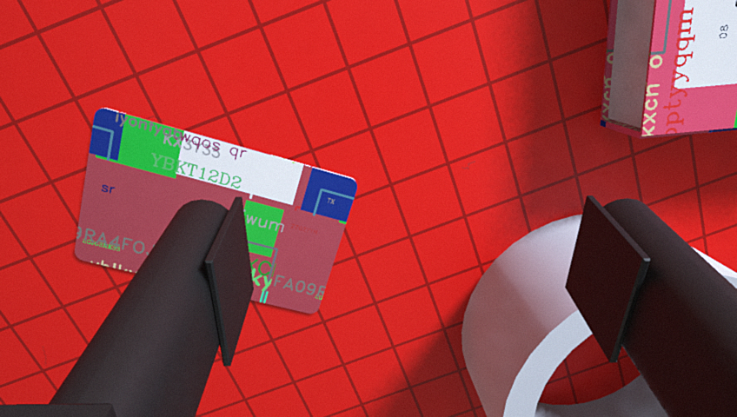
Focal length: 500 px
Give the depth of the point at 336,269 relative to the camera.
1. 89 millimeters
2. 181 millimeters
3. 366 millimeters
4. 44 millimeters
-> 2. 181 millimeters
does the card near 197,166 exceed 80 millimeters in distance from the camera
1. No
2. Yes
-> 2. Yes
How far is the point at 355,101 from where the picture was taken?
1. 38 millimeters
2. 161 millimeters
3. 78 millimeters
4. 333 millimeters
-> 2. 161 millimeters
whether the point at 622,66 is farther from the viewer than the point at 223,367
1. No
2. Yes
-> 1. No
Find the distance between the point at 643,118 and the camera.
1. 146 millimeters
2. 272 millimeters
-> 1. 146 millimeters
